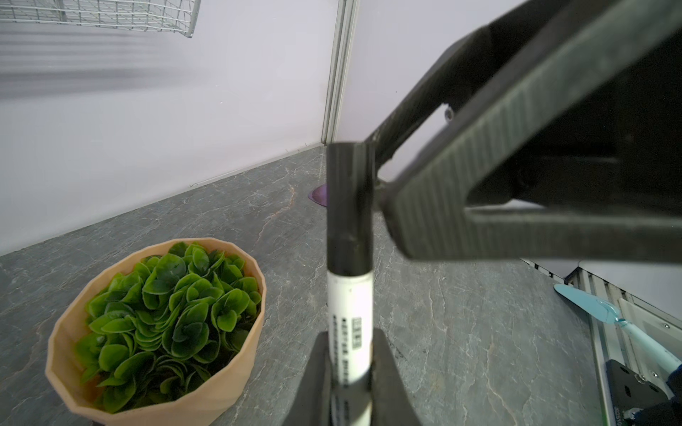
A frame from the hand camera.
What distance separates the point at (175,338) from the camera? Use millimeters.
172
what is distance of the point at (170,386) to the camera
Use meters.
0.176
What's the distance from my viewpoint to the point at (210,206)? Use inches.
17.6
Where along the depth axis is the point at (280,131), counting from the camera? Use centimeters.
63.1
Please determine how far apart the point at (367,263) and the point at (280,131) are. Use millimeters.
625
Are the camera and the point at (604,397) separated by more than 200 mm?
Yes.
